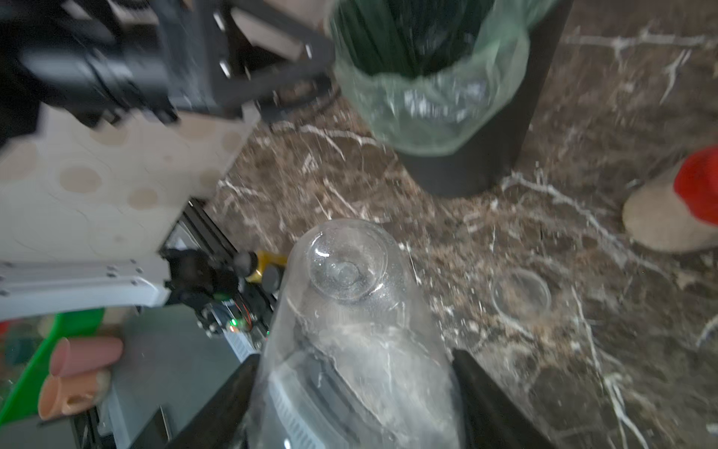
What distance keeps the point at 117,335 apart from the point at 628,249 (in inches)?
41.88

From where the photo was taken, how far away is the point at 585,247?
313 millimetres

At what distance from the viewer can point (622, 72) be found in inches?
13.42

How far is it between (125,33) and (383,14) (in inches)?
9.31

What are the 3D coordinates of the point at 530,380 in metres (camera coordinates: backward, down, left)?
(-0.304, 0.178, -0.210)

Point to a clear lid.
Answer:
(521, 291)

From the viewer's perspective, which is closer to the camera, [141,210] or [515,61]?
[515,61]

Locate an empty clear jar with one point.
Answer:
[350, 311]

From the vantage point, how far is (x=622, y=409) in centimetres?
26.7

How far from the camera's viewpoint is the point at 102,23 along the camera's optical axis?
0.164m

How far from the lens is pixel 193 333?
0.558 m

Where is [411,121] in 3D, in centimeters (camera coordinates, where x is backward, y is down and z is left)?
(-18.9, -7.1, -4.0)

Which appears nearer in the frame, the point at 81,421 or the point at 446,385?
the point at 446,385

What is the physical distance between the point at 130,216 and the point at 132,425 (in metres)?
0.445

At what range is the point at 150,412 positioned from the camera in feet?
1.813

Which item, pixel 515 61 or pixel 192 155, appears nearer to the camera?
pixel 515 61

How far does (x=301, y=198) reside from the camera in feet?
1.724

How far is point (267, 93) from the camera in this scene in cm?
15.5

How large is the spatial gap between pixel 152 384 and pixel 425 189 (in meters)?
0.720
